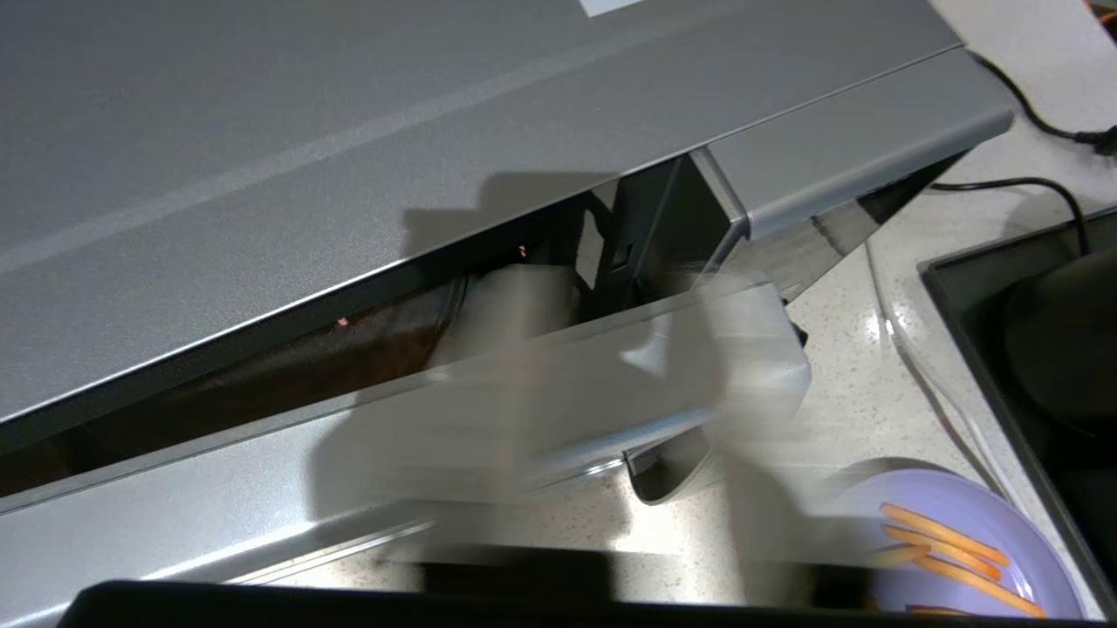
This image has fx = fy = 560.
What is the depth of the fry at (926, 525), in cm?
35.3
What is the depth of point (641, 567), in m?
0.377
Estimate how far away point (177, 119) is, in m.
0.150
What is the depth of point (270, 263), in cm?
13.6
